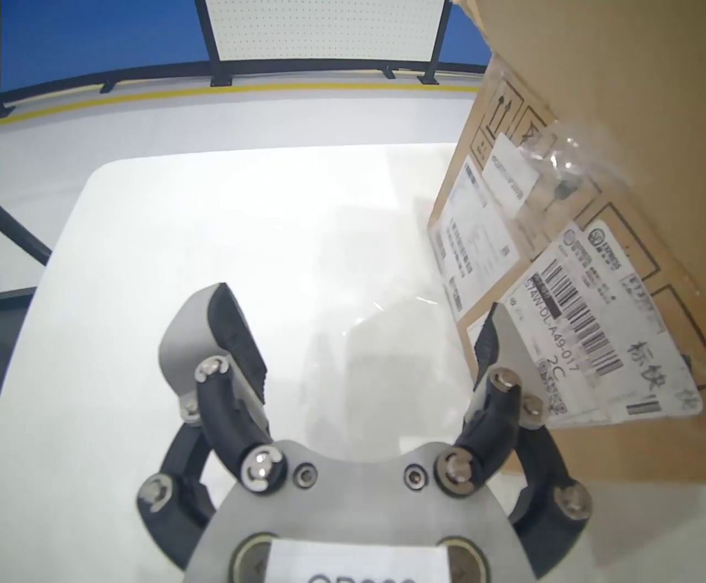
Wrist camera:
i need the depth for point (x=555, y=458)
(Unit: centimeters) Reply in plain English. From where the picture was taken, point (x=555, y=458) is about 7.0 centimeters away.
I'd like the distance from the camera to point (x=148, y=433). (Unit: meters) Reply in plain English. From the viewpoint of this photo, point (x=148, y=433) is 0.174 meters away.
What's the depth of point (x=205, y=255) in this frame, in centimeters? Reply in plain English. Point (x=205, y=255) is at a depth of 25.0 centimeters.
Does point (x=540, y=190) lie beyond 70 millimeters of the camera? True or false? true
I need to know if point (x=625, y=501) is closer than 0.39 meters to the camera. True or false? true
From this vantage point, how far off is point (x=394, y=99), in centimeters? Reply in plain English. Point (x=394, y=99) lies at roughly 175.1 centimeters from the camera.
